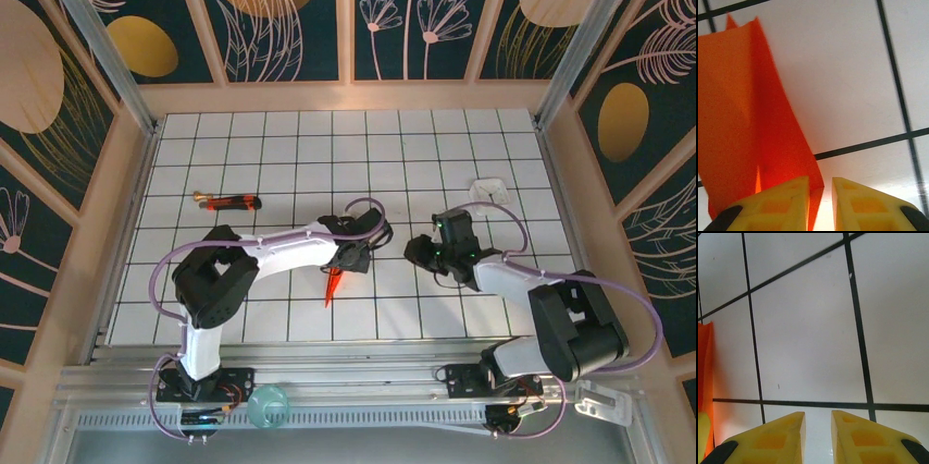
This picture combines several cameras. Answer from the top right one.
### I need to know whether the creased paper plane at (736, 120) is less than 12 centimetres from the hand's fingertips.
yes

